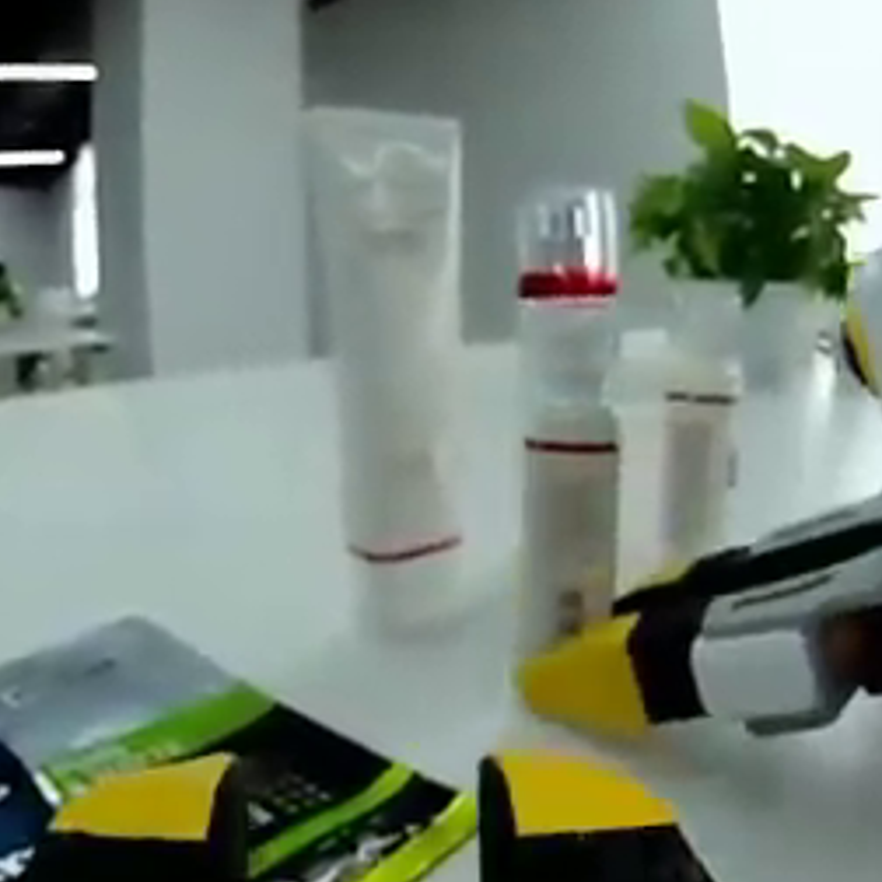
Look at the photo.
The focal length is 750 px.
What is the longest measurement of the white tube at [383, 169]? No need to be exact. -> 181 mm
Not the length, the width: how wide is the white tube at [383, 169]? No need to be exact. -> 43 mm
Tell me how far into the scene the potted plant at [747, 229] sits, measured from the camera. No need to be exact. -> 833 mm
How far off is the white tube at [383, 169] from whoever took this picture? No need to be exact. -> 240 mm
